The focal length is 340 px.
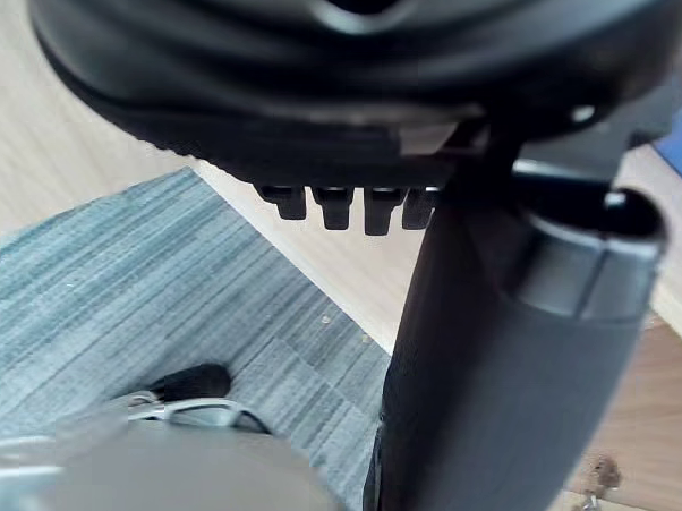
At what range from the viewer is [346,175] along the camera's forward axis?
0.212 feet

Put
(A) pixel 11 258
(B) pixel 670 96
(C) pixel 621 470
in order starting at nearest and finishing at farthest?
(B) pixel 670 96 → (C) pixel 621 470 → (A) pixel 11 258

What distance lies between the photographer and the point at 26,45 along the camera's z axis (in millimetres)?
307

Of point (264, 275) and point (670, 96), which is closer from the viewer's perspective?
point (670, 96)

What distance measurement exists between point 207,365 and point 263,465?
408mm

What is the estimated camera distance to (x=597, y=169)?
43mm

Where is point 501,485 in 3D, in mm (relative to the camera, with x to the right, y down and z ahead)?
(25, 35, 49)

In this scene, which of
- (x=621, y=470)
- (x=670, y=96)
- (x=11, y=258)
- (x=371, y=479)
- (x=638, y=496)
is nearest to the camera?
(x=670, y=96)

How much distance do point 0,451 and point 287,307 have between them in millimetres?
491

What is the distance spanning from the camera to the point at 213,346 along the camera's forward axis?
0.550 metres

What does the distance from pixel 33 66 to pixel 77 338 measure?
1.176ft

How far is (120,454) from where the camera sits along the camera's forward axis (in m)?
0.113

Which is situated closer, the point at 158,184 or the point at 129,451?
the point at 129,451

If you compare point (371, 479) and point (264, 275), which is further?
point (264, 275)

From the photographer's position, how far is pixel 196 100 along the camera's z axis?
0.047 metres

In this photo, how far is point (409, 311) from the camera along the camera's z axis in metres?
0.063

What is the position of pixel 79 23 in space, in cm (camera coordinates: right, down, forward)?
(-3.2, -2.9, 4.4)

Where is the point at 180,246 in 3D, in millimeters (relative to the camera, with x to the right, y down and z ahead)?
(-269, -15, 588)

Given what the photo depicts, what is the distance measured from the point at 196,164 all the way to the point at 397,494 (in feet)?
2.077

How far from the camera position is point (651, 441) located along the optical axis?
45.1 centimetres

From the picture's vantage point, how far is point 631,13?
0.033 metres

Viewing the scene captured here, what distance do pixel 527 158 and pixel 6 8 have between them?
410 mm

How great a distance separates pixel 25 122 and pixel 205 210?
10.74 inches
